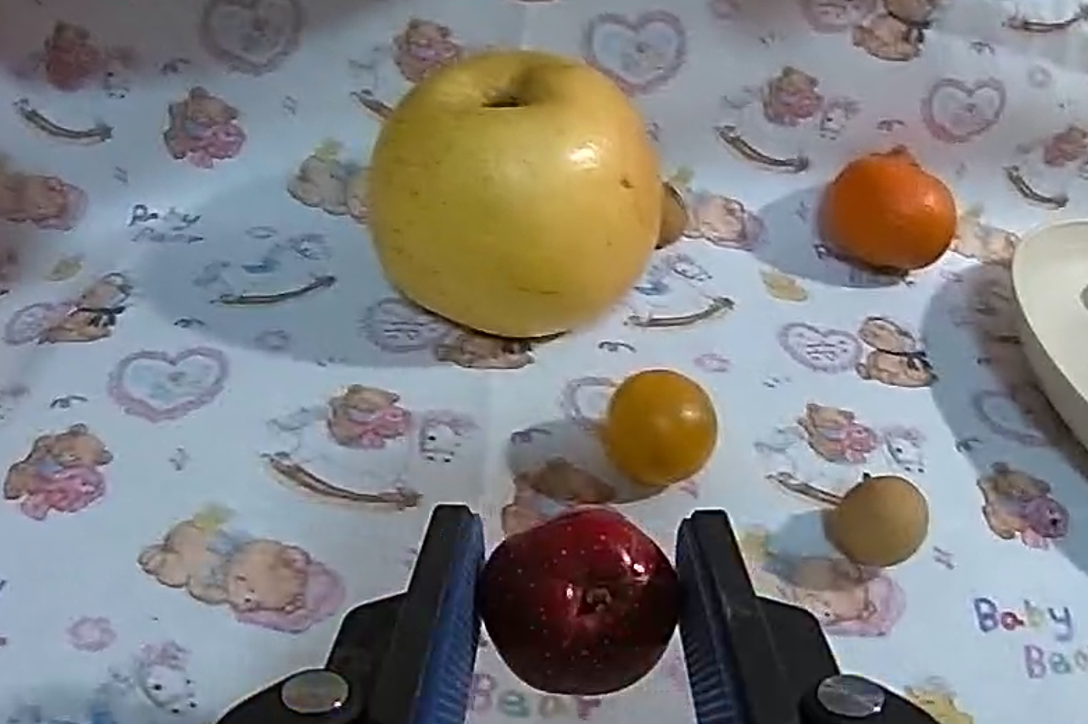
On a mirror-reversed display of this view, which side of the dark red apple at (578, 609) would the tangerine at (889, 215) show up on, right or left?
left
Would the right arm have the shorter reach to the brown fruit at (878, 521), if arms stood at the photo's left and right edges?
yes
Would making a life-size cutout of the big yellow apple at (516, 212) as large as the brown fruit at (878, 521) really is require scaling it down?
yes
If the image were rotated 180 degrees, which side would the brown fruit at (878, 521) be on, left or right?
left
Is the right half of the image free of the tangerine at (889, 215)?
no
